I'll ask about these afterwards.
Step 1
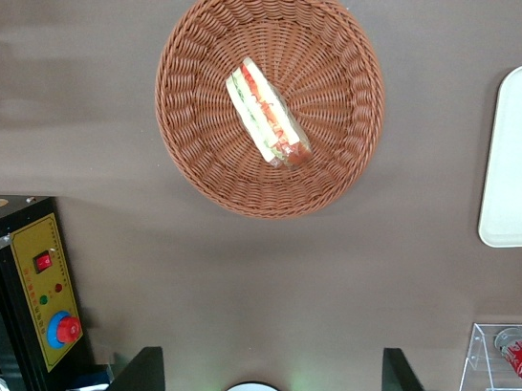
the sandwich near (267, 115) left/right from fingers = 29mm left.
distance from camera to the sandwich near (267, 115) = 433mm.
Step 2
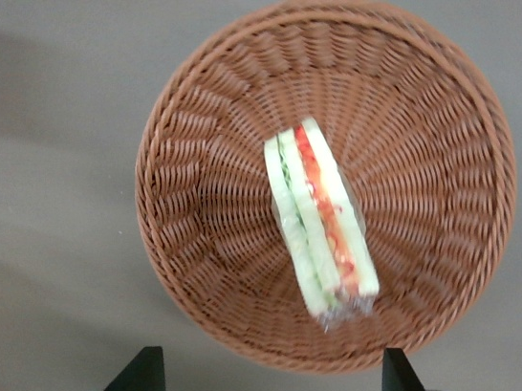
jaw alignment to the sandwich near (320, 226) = 24mm right, then 44mm up.
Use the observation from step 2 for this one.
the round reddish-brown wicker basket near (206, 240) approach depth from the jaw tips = 181mm.
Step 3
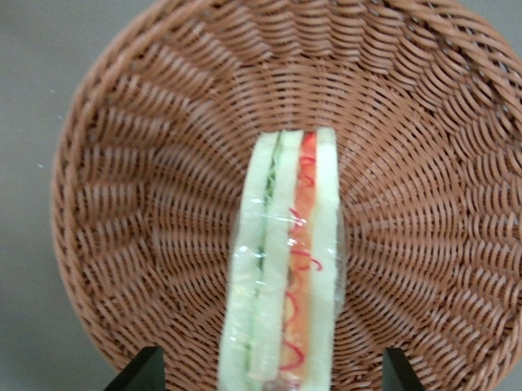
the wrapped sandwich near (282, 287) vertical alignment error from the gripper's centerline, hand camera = 28mm up.
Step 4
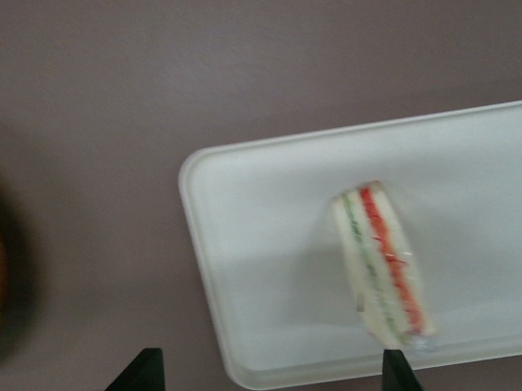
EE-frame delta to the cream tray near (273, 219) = 16mm left, then 33mm up, then 207mm forward.
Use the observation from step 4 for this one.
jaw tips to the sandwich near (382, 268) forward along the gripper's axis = 149mm.
